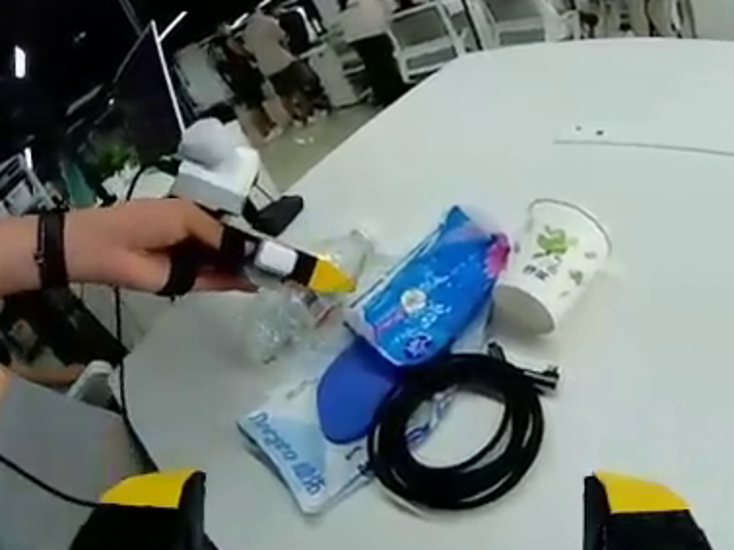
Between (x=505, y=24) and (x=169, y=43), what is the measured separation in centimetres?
404.2

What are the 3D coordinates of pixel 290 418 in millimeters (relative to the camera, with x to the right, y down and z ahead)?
(-61, 113, 307)

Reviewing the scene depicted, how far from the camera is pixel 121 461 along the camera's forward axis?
36.5cm

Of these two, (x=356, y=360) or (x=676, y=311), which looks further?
(x=356, y=360)

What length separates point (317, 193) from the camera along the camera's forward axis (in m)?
0.661

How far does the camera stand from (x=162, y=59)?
0.505 metres

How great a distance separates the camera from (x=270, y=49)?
368.6 centimetres

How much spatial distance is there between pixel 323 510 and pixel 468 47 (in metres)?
3.237

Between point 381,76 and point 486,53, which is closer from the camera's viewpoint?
point 486,53

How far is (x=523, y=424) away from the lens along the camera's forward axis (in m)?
0.221

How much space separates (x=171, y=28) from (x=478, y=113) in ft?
16.784

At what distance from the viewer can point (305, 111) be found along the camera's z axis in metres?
4.127

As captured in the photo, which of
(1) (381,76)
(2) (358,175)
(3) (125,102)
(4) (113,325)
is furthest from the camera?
(1) (381,76)

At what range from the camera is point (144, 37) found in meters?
0.514

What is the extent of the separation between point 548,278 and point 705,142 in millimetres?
341

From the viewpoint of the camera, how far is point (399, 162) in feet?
2.032

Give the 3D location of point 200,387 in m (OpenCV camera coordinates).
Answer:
(-0.181, 0.121, 0.408)

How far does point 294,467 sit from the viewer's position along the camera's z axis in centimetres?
26.5

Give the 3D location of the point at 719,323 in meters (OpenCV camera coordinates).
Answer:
(0.247, 0.033, 0.208)

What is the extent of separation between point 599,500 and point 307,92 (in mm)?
4454

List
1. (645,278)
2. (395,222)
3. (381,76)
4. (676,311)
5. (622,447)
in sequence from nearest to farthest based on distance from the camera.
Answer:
(622,447), (676,311), (645,278), (395,222), (381,76)

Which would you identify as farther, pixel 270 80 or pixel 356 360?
pixel 270 80

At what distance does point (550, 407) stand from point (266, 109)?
4.549 meters
